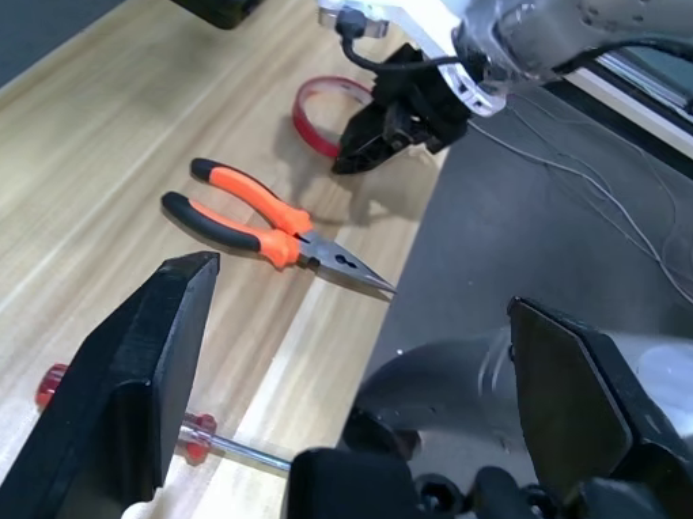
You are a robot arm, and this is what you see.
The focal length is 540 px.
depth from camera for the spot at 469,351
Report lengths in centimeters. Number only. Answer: 45.8
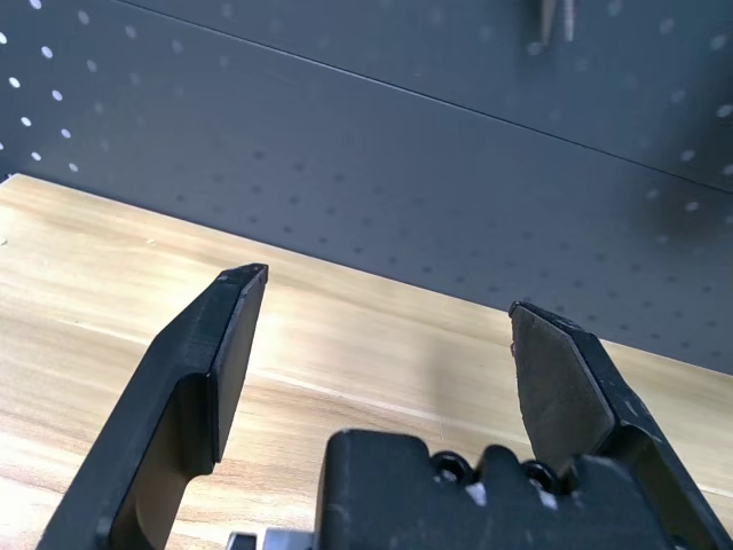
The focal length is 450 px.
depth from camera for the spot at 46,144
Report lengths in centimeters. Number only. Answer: 27.8
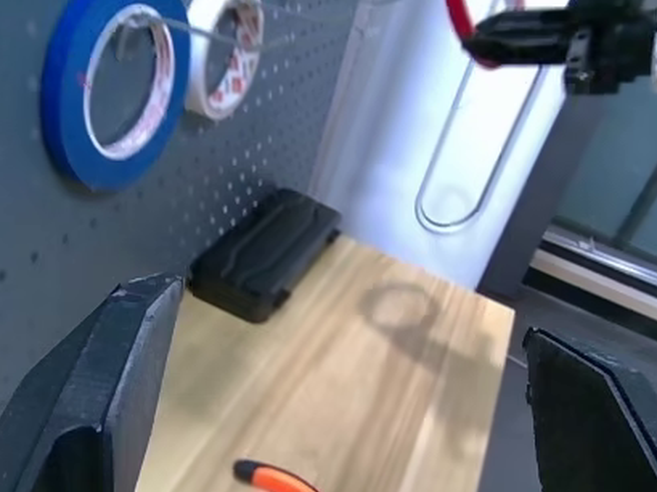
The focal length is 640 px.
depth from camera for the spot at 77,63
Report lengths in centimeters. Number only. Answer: 29.9
